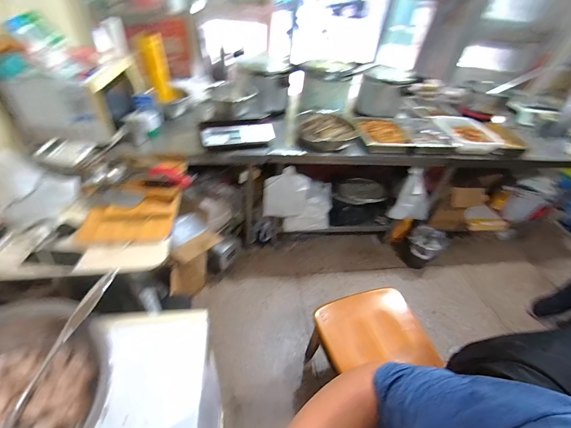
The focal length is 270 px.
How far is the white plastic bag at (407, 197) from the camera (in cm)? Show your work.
Opposite edges: (412, 167), (412, 219)
Physical span ≈ 32.7 cm
Span in pixels = 219 - 167 = 52 px
Distance = focal length × physical span / span in pixels = 270 × 32.7 / 52 = 169.8 cm
